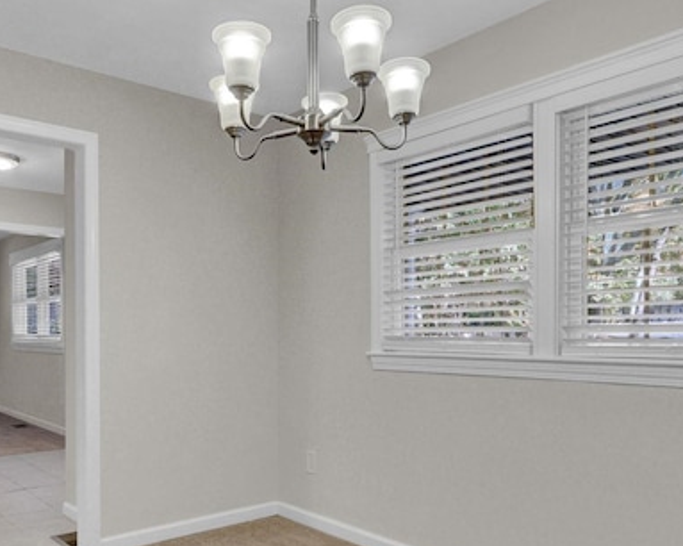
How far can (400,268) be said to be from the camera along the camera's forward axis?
3494mm

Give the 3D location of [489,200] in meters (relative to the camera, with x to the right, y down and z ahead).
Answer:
(0.67, -0.32, 3.13)

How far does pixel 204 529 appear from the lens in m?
3.70

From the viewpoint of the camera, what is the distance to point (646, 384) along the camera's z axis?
2499 millimetres

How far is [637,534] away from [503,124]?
1.76 metres

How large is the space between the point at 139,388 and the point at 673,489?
2561 millimetres

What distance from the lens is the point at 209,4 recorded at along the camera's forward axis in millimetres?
2897

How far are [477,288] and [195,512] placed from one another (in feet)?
6.73

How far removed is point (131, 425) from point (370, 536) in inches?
56.1

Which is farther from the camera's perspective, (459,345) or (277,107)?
(277,107)

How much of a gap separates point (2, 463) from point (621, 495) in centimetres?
521

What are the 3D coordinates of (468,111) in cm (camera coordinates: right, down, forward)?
(57, -73, 318)

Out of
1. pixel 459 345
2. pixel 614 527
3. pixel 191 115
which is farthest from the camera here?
pixel 191 115

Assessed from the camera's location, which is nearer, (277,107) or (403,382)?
(403,382)

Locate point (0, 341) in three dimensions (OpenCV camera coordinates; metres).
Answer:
(-4.94, 0.99, 9.27)

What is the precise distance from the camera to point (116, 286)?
3.49 m

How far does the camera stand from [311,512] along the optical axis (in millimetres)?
3838

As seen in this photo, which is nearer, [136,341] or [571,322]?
[571,322]

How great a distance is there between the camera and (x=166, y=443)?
361 centimetres

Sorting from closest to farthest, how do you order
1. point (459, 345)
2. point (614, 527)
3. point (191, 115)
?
1. point (614, 527)
2. point (459, 345)
3. point (191, 115)

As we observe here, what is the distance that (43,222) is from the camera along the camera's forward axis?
6763mm

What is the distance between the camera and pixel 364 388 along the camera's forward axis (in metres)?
3.58

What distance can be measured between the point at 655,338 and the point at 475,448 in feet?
3.03
